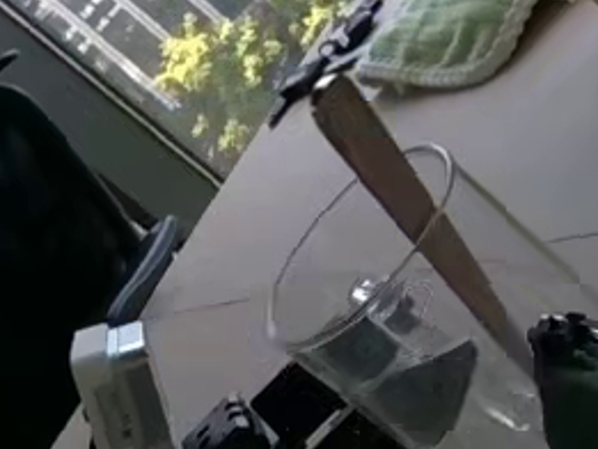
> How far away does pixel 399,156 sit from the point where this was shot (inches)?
9.9 inches.
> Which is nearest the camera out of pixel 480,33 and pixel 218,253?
Pixel 480,33.
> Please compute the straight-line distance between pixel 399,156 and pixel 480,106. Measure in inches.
12.0 inches.
